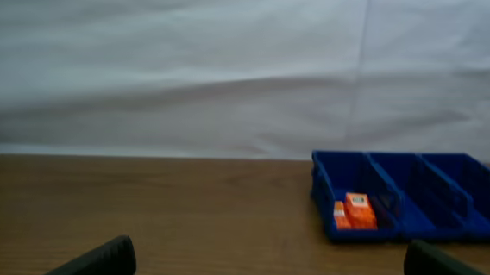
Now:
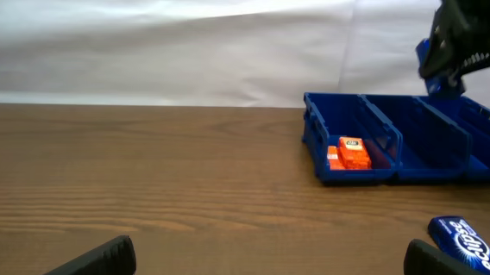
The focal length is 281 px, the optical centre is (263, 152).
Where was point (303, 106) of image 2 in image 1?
[311, 161]
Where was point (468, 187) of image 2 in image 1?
[473, 246]
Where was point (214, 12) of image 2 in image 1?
[230, 77]
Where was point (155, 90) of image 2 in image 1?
[174, 144]
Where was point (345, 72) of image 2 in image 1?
[351, 128]
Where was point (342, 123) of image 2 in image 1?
[348, 179]
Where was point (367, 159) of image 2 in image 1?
[373, 217]
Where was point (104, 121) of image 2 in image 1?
[126, 173]
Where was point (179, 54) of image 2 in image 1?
[197, 112]
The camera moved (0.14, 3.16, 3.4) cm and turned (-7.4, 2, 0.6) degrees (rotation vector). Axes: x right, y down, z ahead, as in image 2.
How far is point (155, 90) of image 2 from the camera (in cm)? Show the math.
Match in image 1: (174, 144)
Lens distortion: small
Without the rotation = (174, 144) rotated by (7.4, -2, -0.6) degrees = (162, 108)
Disparity in y = 108 − 90 = 18 px
Pixels from centre = 108 − 152 = -44 px
Depth = (focal length × move down − pixels from centre × move ahead) ÷ disparity = (281 × 3.16 − (-44) × 3.4) ÷ 18 = (887.96 − (-149.6)) ÷ 18 = 1037.56 ÷ 18 = 57.6 cm
